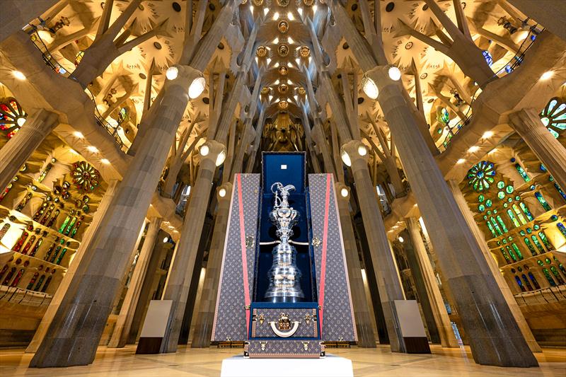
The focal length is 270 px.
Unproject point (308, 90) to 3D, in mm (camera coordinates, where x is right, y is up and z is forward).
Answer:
(2223, 8643, 24250)

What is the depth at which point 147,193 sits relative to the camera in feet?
25.3

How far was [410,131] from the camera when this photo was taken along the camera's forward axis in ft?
28.4

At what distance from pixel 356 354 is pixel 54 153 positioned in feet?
65.8

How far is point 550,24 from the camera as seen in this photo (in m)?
4.60

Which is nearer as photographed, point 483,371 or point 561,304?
point 483,371

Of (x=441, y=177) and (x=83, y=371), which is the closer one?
(x=83, y=371)

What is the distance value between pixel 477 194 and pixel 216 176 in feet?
73.0

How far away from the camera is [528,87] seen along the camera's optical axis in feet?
31.7

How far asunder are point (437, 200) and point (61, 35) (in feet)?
63.7

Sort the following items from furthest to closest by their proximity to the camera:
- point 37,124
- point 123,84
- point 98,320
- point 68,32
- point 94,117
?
1. point 123,84
2. point 68,32
3. point 94,117
4. point 37,124
5. point 98,320

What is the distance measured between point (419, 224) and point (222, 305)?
62.6ft

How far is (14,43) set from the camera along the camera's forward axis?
8297 millimetres

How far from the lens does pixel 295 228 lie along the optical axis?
5.26 meters

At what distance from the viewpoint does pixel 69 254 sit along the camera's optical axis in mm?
20312

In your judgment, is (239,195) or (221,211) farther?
(221,211)

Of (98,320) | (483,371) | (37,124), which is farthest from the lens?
(37,124)

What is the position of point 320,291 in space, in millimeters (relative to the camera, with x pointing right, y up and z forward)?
(565, -1532, 4090)

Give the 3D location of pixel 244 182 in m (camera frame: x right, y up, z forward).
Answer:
(-0.71, 0.12, 5.04)

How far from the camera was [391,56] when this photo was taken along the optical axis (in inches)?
667

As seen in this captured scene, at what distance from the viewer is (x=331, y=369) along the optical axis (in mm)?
3055

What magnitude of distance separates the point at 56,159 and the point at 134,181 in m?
14.8

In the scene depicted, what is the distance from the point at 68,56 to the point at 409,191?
21840 millimetres
